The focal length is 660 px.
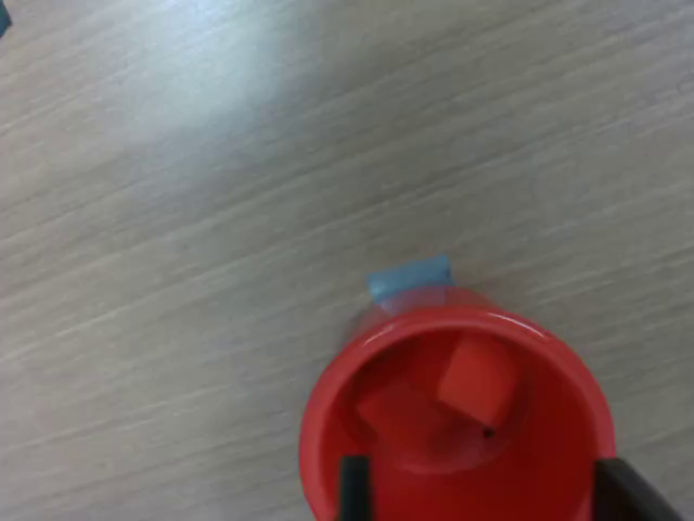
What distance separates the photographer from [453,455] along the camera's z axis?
0.277m

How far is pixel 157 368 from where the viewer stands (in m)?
0.282

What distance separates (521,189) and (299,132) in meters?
0.090

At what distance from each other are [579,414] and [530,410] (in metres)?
0.058

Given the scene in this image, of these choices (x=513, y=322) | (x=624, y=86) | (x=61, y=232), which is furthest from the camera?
(x=61, y=232)

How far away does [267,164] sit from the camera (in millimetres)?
265

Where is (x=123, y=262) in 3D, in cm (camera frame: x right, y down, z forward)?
(-9.2, 0.0, 27.5)

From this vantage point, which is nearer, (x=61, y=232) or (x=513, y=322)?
(x=513, y=322)

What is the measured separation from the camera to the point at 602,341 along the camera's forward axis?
0.270 metres

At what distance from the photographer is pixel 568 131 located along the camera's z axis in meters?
0.257

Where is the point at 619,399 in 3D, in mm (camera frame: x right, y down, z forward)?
(112, 56, 274)

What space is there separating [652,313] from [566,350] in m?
0.093

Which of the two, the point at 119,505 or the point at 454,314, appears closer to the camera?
the point at 454,314

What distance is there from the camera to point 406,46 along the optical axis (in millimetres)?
254

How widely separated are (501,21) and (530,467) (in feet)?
0.550

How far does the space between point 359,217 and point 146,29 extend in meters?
0.109

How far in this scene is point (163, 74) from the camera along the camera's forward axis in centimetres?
26.0

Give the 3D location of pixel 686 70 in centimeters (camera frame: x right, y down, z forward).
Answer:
(12.8, -7.2, 25.1)

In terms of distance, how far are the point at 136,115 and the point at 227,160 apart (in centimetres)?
3.9

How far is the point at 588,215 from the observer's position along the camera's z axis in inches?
10.31

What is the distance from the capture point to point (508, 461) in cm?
26.5

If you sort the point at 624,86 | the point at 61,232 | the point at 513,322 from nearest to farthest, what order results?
the point at 513,322 → the point at 624,86 → the point at 61,232

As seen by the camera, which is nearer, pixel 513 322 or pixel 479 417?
pixel 513 322
